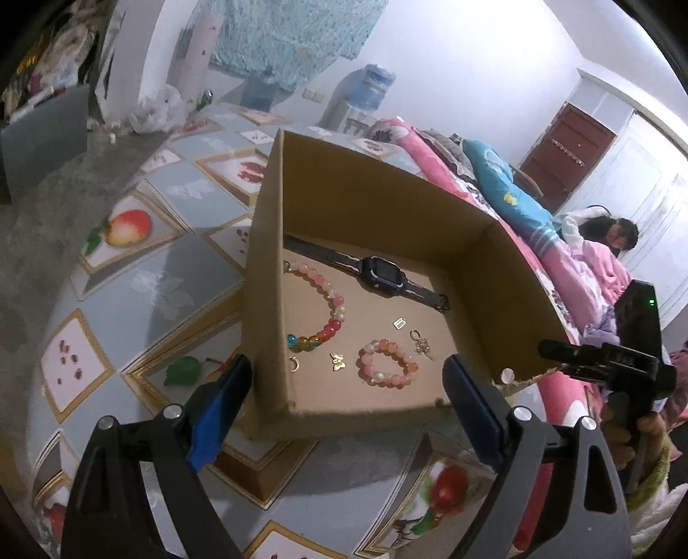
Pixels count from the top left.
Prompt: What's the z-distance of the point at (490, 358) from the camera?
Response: 30.7 cm.

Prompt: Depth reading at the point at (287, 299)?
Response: 23.8 cm.

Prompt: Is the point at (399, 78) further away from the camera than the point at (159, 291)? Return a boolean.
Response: True

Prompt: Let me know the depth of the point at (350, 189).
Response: 26.4 cm.

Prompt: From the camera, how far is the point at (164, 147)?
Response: 29.5 cm.

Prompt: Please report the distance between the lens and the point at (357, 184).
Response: 26.1 cm.

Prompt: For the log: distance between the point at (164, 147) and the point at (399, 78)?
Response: 217.2 cm.

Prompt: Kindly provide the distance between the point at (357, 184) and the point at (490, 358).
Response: 27.2 cm.

